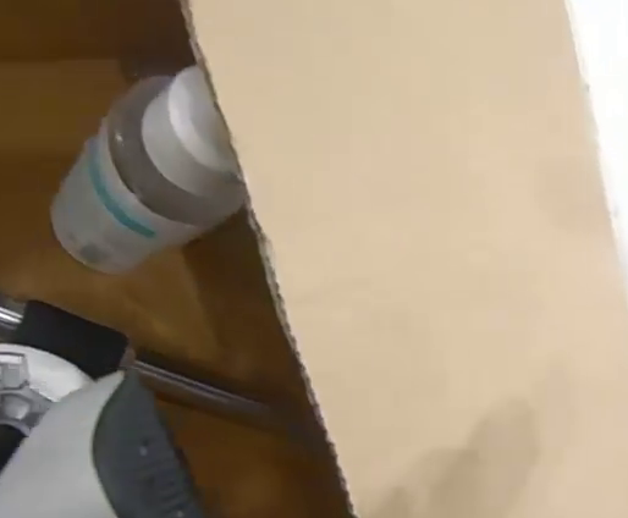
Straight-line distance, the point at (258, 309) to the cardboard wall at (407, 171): 16 centimetres.
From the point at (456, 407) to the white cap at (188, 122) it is 9 centimetres.
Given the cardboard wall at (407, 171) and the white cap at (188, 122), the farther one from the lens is the white cap.
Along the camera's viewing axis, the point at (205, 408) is 25 centimetres out.
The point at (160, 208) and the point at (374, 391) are 9 centimetres apart.
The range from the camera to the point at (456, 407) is 13 centimetres.
